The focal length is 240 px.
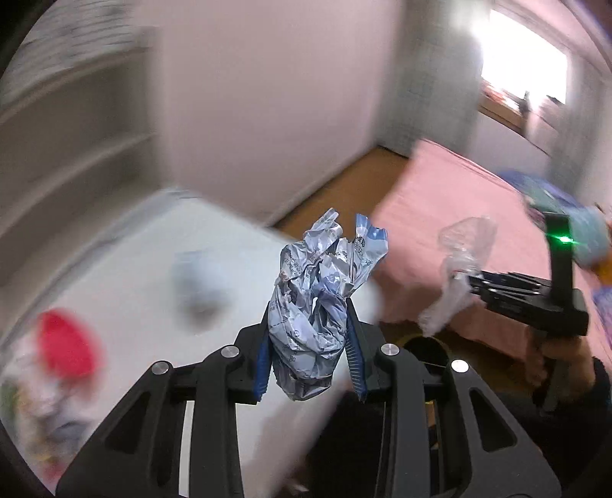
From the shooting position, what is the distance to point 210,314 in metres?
0.258

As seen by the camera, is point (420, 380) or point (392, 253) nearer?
point (420, 380)

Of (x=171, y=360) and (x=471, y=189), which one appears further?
(x=471, y=189)

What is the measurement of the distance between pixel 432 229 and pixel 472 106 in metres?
2.382

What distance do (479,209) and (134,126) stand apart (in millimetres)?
1602

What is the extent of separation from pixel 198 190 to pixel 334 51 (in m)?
1.075

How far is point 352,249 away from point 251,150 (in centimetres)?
89.0

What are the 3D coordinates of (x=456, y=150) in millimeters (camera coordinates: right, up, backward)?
(1843, 1214, -2285)

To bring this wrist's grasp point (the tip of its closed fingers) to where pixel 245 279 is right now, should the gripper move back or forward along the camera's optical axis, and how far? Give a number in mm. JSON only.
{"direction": "forward", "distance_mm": 172}

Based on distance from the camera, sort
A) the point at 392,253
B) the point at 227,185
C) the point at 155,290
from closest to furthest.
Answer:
the point at 155,290 < the point at 392,253 < the point at 227,185

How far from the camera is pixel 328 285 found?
4.35 inches

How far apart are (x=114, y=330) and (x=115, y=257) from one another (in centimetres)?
13.9

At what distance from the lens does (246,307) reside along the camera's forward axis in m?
0.274

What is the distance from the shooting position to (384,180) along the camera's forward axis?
6.794 feet

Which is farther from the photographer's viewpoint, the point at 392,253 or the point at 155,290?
the point at 392,253

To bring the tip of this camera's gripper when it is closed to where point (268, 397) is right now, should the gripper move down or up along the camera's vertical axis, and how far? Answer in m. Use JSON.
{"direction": "down", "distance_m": 0.114}

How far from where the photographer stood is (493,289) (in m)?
0.170

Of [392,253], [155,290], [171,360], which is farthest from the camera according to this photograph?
[392,253]

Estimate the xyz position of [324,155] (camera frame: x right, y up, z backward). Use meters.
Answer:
(0.122, 0.637, -1.514)

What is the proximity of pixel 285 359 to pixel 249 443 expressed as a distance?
0.161 meters

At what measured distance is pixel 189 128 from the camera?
57.4 cm

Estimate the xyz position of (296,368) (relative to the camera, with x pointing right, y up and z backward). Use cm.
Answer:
(-0.4, -4.9, -8.9)

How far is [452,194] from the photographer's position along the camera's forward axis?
3.802ft

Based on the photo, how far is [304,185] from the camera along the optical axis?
1.455 m

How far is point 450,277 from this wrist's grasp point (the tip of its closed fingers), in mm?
186

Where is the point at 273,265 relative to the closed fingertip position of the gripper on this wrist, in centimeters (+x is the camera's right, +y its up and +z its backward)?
(-4.6, 1.2, -19.6)

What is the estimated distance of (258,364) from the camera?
76 mm
